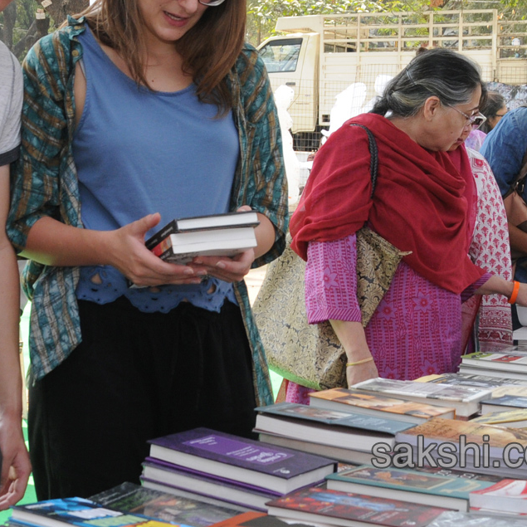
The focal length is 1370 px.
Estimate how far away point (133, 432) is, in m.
2.070
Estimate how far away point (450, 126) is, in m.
2.802
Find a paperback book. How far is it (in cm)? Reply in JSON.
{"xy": [100, 524], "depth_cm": 161.8}
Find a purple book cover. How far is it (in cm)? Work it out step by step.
Location: (241, 453)
Opposite edges: (149, 441), (332, 469)
Size in the image = sqrt((332 - 149)**2 + (469 - 441)**2) = 185 px
Real size ~ 24.5 cm
Distance = focal length * real size / size in the image = 1370 * 24.5 / 185 = 181.4 cm
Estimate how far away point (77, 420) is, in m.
2.067
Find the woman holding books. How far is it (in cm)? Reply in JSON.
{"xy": [137, 172], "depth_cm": 209.1}
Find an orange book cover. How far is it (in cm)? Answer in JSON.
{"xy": [473, 433], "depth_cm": 192.1}
